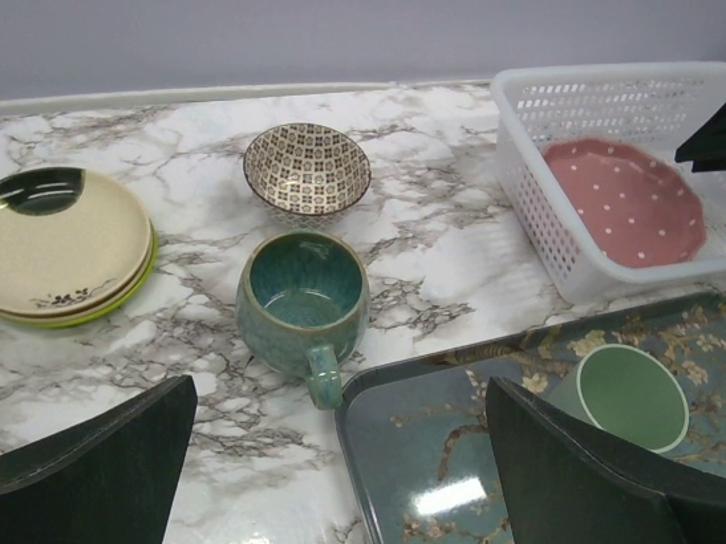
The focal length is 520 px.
Question: In a selfie-style mirrored version of this photo, is the cream plate at (47, 244) on the left side?
Answer: No.

Question: To tow the cream plate at (47, 244) further from the centre of the photo, which side of it should the rope be tied to, right or left?
Answer: Left.

Question: Would it be wrong to say the gripper is to the left of the dark teal mug in the wrist camera image?
Answer: Yes.

